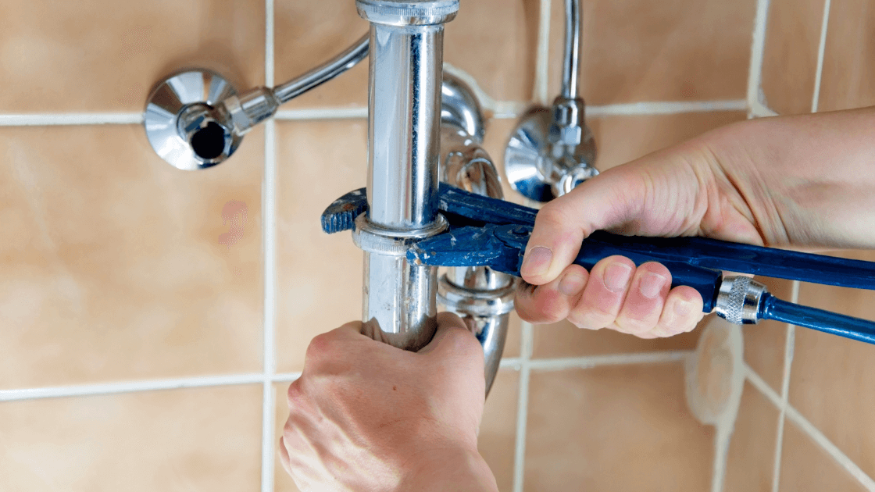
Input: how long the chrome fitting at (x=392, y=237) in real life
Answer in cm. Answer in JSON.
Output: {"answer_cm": 4.0}
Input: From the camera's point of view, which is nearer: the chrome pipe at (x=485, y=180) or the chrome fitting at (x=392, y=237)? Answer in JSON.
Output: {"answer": "chrome fitting"}
